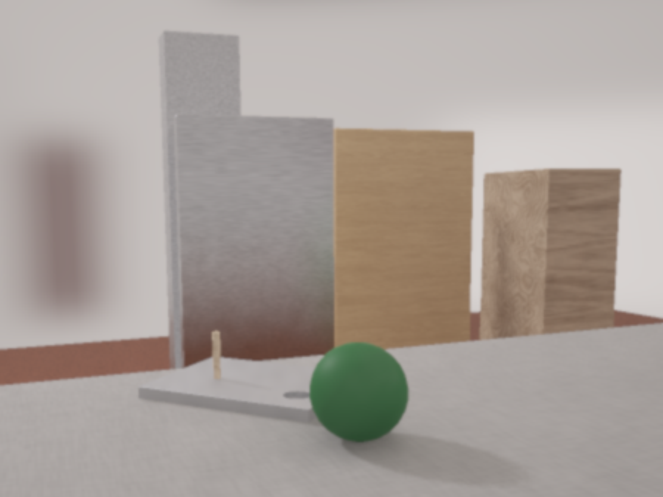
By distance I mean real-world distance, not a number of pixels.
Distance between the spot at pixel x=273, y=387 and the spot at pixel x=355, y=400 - 142 millimeters
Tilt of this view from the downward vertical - 86°
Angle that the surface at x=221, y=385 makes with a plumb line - 89°
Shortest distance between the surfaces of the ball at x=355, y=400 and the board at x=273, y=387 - 20 millimeters
